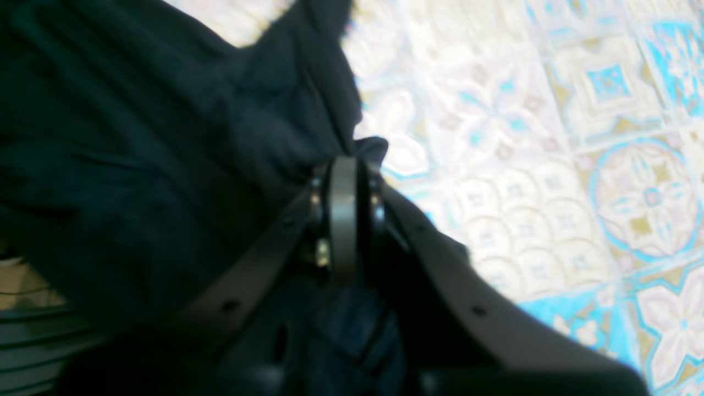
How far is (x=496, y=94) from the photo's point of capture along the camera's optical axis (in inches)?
8.86

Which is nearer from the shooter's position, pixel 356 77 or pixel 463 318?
pixel 463 318

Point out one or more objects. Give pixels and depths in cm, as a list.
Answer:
- cloth (137, 154): 19.4 cm

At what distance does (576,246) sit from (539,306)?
4.8 centimetres

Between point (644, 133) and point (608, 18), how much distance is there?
0.096 metres

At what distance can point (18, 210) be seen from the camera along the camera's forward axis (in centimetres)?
18.1

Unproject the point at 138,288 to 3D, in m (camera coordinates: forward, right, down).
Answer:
(0.182, -0.129, 0.054)

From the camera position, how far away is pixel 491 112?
0.730 feet

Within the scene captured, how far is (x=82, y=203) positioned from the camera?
18.2 cm

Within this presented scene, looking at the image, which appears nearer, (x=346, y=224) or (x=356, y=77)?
(x=346, y=224)

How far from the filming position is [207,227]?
189mm

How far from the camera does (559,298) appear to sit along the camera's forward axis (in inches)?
7.76

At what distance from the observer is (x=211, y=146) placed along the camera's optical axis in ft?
0.640

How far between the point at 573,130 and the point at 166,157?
28.3cm

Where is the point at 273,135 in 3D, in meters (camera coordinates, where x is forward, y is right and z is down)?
(0.186, -0.048, -0.039)

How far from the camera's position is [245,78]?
0.199 metres

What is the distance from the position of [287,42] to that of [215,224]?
0.431 ft
